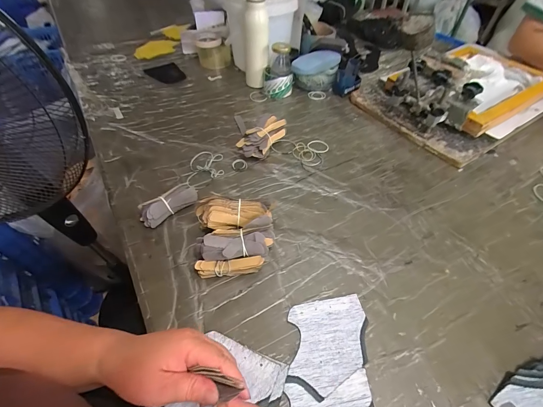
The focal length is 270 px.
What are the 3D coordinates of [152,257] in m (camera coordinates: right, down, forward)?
(-0.187, 0.085, 0.431)

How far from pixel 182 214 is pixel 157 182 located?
98 millimetres

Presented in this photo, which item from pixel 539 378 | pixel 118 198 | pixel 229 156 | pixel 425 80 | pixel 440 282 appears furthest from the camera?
pixel 425 80

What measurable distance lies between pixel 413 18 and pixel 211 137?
1.479 feet

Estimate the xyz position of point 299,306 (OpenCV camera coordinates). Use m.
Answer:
(0.040, 0.145, 0.386)

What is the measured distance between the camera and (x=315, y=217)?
498mm

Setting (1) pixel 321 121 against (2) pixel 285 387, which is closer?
(2) pixel 285 387

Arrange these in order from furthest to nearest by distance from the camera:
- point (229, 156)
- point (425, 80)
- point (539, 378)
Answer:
point (425, 80) > point (229, 156) > point (539, 378)

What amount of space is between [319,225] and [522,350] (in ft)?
1.017

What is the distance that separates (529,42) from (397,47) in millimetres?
370

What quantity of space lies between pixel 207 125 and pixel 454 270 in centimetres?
58.8

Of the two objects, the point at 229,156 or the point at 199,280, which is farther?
the point at 229,156

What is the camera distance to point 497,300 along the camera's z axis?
1.299 feet

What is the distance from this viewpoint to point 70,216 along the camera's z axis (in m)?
0.640

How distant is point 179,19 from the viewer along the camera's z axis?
46.07 inches

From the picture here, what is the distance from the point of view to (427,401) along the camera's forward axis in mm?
317

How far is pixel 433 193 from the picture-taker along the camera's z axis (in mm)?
539

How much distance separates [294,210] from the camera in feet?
1.672

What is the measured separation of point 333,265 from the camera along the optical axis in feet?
1.424

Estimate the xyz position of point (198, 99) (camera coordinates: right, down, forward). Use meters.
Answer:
(-0.202, -0.289, 0.762)

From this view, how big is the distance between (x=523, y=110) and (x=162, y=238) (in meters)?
0.854

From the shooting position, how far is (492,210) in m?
0.510

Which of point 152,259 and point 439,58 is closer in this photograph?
point 152,259
